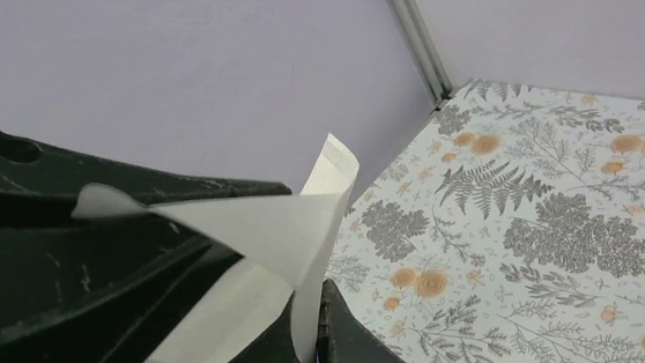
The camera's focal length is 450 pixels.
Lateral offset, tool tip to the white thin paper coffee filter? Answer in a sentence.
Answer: Measured left/right from the fingertips, the white thin paper coffee filter sits 0.8 centimetres to the left.
